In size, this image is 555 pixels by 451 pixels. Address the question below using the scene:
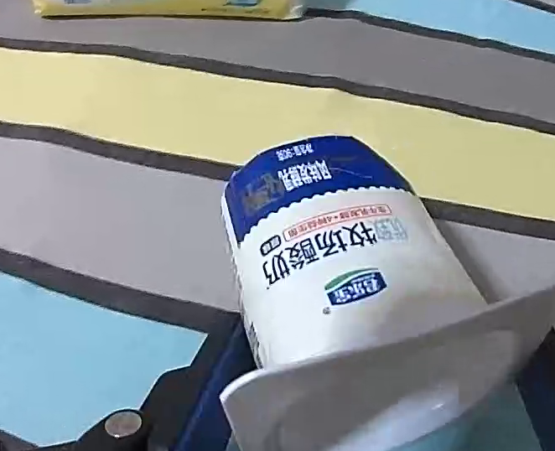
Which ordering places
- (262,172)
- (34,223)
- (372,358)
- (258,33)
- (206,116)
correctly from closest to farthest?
(372,358)
(262,172)
(34,223)
(206,116)
(258,33)

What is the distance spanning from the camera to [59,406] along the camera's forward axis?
118mm

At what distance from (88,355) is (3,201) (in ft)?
0.212

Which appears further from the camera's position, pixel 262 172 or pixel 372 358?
pixel 262 172

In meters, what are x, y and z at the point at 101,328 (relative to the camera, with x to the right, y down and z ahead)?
(-0.048, 0.028, 0.131)

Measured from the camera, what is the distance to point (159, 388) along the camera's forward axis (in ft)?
0.302

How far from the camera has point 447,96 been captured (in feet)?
0.605

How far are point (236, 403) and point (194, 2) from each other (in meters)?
0.174

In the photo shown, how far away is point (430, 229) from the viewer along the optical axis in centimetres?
10.5

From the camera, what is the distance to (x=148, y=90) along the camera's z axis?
0.605 feet

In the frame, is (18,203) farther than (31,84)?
No

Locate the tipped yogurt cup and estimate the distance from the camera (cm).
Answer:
(341, 279), 9.3 cm

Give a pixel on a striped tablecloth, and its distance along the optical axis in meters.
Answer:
(140, 120), 0.175 meters

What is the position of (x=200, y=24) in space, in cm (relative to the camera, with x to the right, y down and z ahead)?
(-3.6, -8.5, 21.0)

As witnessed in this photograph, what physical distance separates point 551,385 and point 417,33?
171mm

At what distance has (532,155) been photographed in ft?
0.548

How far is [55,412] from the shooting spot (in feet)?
0.384

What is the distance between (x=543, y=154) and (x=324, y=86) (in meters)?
0.086

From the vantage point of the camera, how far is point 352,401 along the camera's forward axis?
8.8 centimetres
